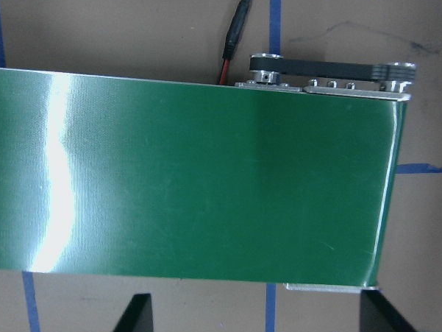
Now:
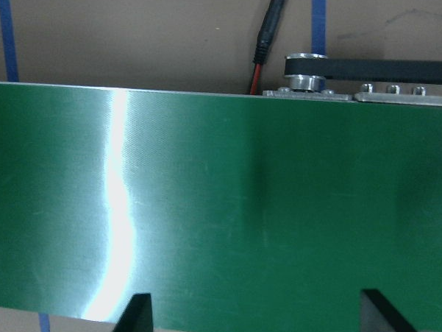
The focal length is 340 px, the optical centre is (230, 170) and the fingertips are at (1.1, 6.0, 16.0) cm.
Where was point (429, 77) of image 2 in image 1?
[358, 76]
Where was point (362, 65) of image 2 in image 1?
[310, 64]
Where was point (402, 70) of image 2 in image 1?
[339, 70]
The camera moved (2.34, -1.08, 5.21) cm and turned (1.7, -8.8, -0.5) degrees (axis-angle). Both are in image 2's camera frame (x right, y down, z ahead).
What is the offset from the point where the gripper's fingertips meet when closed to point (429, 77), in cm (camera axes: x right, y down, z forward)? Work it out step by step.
Match in image 1: (358, 76)
Lens distortion: small
With the camera's turn undone = (358, 76) rotated by (-1.7, 8.8, 0.5) degrees = (421, 82)
Parallax in x = 421 − 429 = -8 px, too small to triangulate
Estimated depth ≈ 19.0 cm
Right of the camera = (x − centre x) × depth / focal length = (429 − 230) × 19.0 / 340 = 11.1 cm
Down from the camera = (y − centre y) × depth / focal length = (77 − 170) × 19.0 / 340 = -5.2 cm
Offset = (right, down, depth) − fingertips = (11.1, -5.2, 19.0) − (1.1, 6.0, 16.0) = (10.0, -11.2, 3.0) cm
Would the fingertips close on that exact spot? no
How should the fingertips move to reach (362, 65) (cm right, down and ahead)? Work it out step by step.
Match in image 1: (310, 64)
Lens distortion: small
With the camera's turn undone = (310, 64) rotated by (-1.7, 8.8, 0.5) degrees = (368, 71)
Parallax in x = 368 − 362 = 6 px, too small to triangulate
Estimated depth ≈ 20.0 cm
Right of the camera = (x − centre x) × depth / focal length = (362 − 230) × 20.0 / 340 = 7.8 cm
Down from the camera = (y − centre y) × depth / focal length = (65 − 170) × 20.0 / 340 = -6.2 cm
Offset = (right, down, depth) − fingertips = (7.8, -6.2, 20.0) − (1.1, 6.0, 16.0) = (6.7, -12.2, 4.0) cm
Would the fingertips close on that exact spot? no
